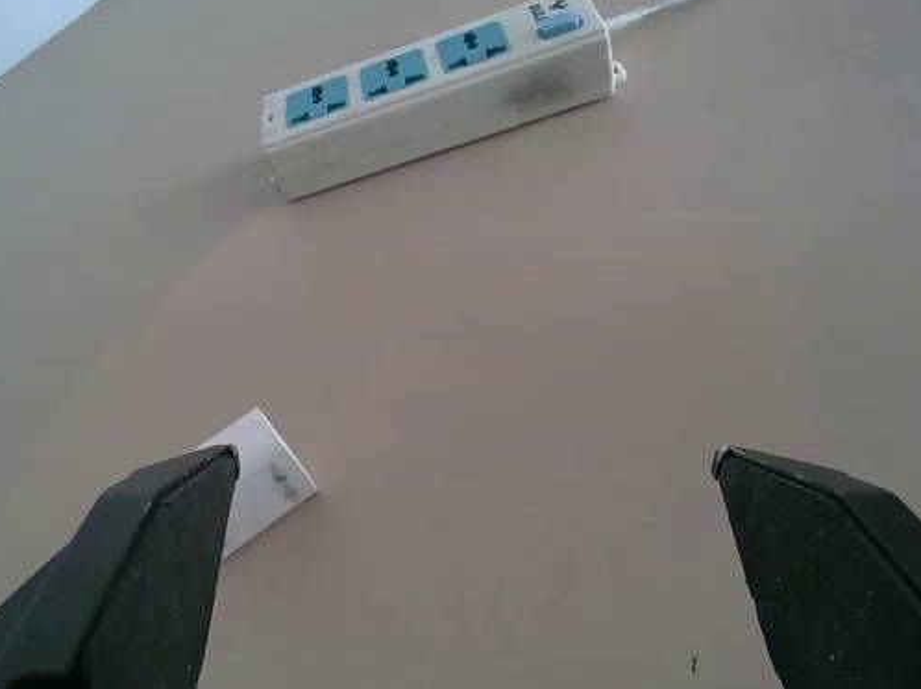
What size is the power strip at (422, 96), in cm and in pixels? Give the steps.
True size ≈ 17.5 cm
Edge pixels: (262, 150), (608, 35)
Size in pixels = √((608 − 262)² + (150 − 35)²) = 365 px
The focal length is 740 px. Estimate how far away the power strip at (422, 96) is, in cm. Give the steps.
Distance from the camera = focal length × true size ÷ size in pixels = 740 × 17.5 ÷ 365 = 35.5 cm
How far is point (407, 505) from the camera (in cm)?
25.8
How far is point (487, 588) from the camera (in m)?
0.231
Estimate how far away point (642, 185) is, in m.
0.315
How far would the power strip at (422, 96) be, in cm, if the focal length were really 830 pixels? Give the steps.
Distance from the camera = focal length × true size ÷ size in pixels = 830 × 17.5 ÷ 365 = 39.8 cm
